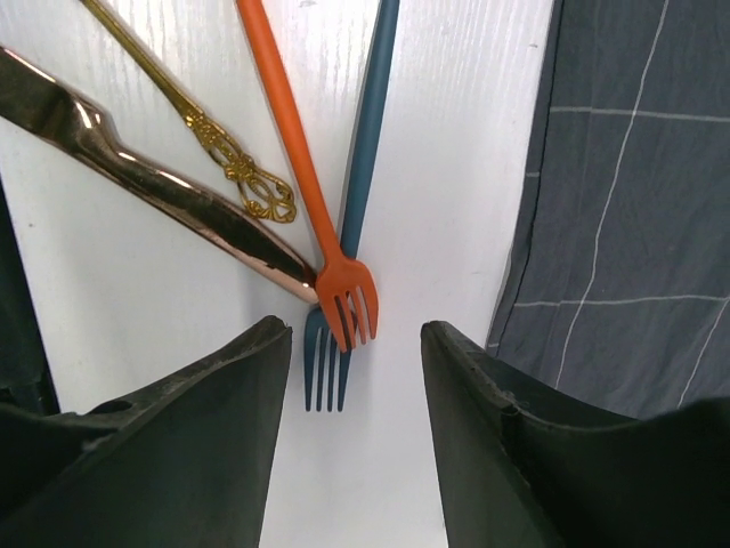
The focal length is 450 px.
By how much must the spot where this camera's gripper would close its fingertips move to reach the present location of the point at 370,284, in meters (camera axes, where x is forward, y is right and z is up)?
(0.037, 0.006, 0.013)

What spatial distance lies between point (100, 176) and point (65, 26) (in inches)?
1.83

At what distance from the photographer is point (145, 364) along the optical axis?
191 mm

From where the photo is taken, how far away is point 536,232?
7.76 inches

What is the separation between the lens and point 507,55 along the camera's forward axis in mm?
166

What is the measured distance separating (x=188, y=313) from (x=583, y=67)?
185mm

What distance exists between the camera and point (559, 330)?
0.739 feet

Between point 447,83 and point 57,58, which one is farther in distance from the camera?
point 447,83

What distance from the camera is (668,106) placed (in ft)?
0.612

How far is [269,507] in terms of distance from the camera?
24.0 centimetres

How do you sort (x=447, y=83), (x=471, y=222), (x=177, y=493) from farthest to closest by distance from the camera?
1. (x=471, y=222)
2. (x=447, y=83)
3. (x=177, y=493)

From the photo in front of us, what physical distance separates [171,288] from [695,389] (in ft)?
0.975

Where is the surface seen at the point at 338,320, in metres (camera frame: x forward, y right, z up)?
(0.186, -0.010, -0.021)

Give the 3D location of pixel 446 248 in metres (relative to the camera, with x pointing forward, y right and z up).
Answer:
(0.196, 0.037, 0.010)

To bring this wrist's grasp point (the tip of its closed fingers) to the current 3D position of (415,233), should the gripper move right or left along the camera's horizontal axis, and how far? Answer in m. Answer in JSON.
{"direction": "right", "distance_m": 0.025}

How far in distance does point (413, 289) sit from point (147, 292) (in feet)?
0.364

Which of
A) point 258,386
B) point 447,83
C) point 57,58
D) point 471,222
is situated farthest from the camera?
point 471,222

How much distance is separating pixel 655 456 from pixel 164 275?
173mm

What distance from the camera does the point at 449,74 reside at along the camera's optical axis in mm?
165

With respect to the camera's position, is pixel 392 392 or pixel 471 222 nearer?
pixel 471 222

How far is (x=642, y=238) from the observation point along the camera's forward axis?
212 mm

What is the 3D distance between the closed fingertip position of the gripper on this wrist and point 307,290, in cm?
4.4

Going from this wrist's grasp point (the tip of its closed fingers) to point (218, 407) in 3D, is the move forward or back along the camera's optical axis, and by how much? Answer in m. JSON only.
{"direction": "back", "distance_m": 0.072}

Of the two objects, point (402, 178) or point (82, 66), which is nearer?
point (82, 66)

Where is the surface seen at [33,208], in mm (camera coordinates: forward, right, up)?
(157, -116, 22)

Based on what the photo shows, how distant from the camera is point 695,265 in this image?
225mm

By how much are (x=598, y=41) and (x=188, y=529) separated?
0.200 m
